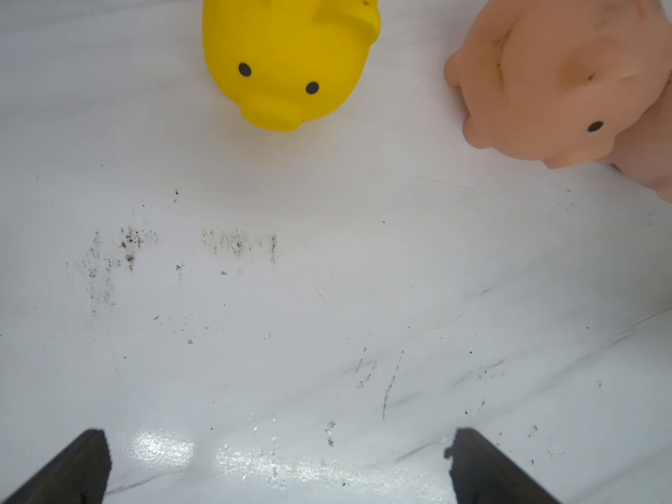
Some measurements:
Of the two, pixel (x=617, y=238) and pixel (x=197, y=114), the farther is pixel (x=617, y=238).
Ranking pixel (x=664, y=282) and the yellow piggy bank at (x=289, y=30) by depth, the farther comes out as pixel (x=664, y=282).
Seen from the camera, pixel (x=317, y=499) lies at a depth of 25.3cm.
Along the optical axis, pixel (x=654, y=210) is offset behind pixel (x=491, y=282) by 4.6cm.
Measured point to point, pixel (x=667, y=454) and pixel (x=617, y=238) are 16.8cm apart.
Taking depth into account, the yellow piggy bank at (x=289, y=30) and pixel (x=491, y=282) are 22.5cm apart.
